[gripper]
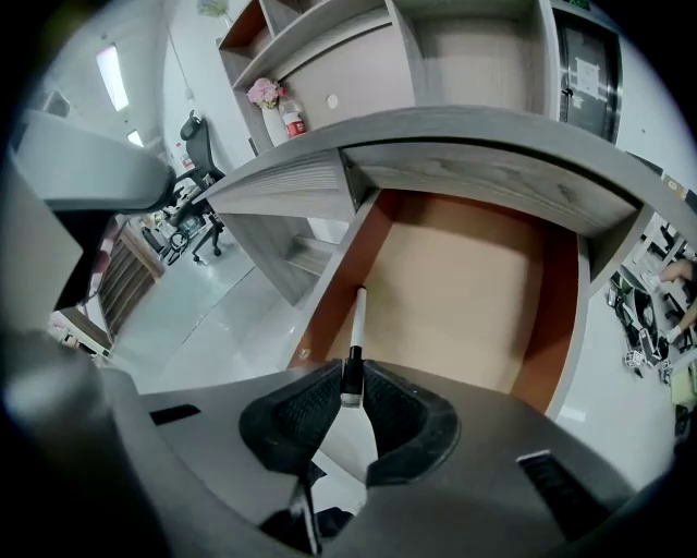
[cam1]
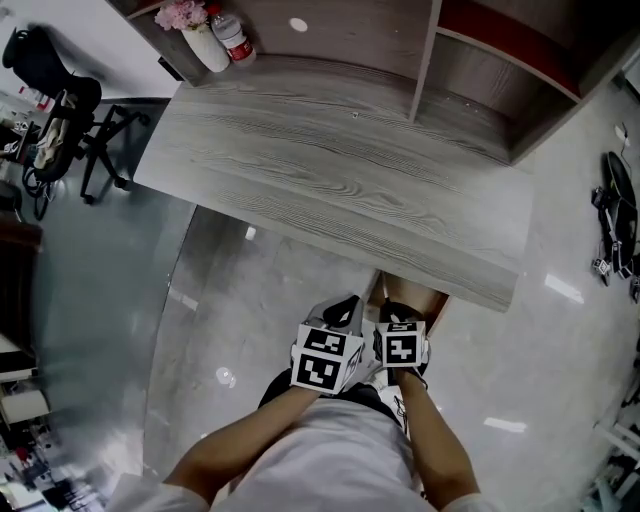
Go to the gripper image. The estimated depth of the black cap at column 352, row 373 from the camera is one hundred four millimetres.
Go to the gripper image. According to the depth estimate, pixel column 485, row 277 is one hundred twenty-seven millimetres from the camera.
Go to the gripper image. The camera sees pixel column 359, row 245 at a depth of one hundred forty-eight millimetres.
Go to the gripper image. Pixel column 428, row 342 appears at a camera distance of one hundred thirty-two millimetres.
